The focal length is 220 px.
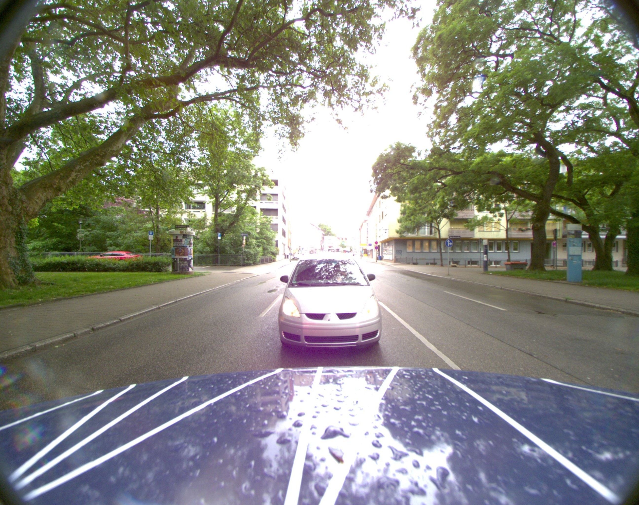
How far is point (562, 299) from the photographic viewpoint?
7.95 meters

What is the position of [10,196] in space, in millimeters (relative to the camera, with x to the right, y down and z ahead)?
(-9804, -1852, 7097)

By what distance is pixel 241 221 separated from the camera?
1145 inches

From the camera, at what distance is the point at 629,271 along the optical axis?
461 inches

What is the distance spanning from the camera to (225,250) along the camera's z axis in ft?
88.3

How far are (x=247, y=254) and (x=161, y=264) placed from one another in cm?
890

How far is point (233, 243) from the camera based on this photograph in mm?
26441

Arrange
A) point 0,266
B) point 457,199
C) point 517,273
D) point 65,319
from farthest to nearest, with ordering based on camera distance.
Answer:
point 457,199
point 517,273
point 0,266
point 65,319

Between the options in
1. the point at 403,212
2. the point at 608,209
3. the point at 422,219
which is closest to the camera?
the point at 608,209

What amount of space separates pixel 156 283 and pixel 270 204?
122ft

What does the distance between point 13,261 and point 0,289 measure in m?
0.94

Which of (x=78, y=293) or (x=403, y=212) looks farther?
(x=403, y=212)

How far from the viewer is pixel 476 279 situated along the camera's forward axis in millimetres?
13893

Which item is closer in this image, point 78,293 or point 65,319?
point 65,319

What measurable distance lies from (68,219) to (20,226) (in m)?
28.0

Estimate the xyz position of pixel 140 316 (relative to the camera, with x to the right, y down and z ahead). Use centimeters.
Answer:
(-483, 165, 601)

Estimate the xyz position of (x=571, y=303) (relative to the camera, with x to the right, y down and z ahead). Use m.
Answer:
(8.29, 1.59, 7.43)

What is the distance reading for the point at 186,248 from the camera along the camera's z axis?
14104 millimetres

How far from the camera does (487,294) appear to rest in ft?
30.8

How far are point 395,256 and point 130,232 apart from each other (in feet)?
115

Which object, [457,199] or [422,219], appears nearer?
[457,199]

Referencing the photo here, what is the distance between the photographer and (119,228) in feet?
95.1

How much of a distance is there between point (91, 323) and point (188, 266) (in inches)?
367
